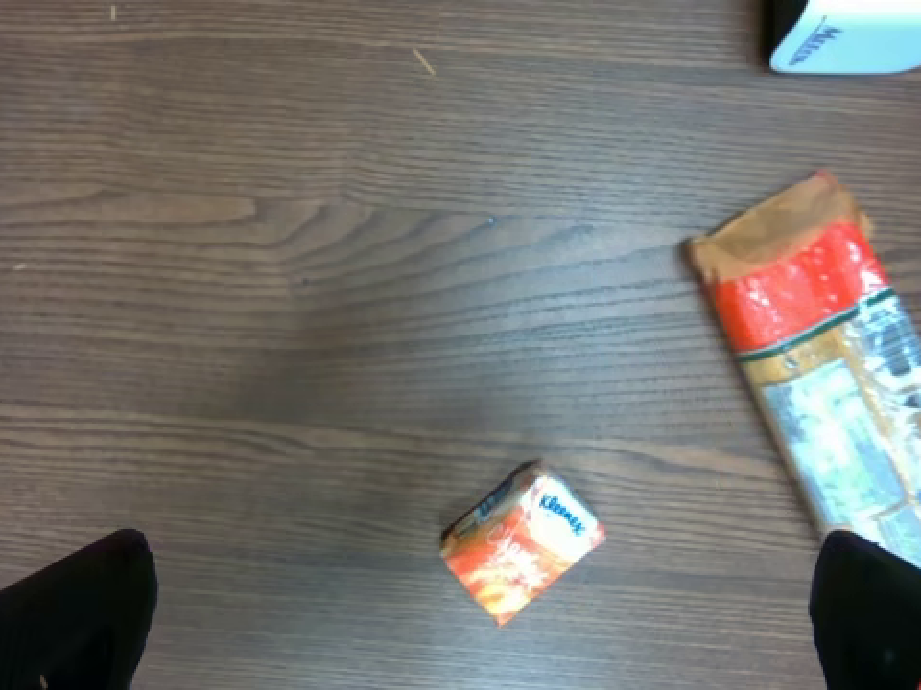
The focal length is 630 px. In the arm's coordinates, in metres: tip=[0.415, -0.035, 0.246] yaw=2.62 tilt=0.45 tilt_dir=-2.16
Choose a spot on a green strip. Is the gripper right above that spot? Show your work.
Green strip: at (885, 294)
Spot straight below the gripper: (457, 406)
Error right in the picture ~ 0.225 m
Error up in the picture ~ 0.064 m
Picture right, in the arm's axes = (cos(yaw), sin(yaw)) = (cos(2.62), sin(2.62)) = (-0.867, 0.498)
Picture up, in the arm's axes = (-sin(yaw), cos(yaw)) = (-0.498, -0.867)
Move = error right * picture right + error up * picture up = 0.225 * (-0.867, 0.498) + 0.064 * (-0.498, -0.867) = (-0.227, 0.057) m
New position = tip + move = (0.415, -0.035) + (-0.227, 0.057) = (0.188, 0.022) m
Length of the move = sqrt((-0.227)**2 + 0.057**2) = 0.234 m
Lined up (within 0.02 m)? 0.234 >= 0.02, so no
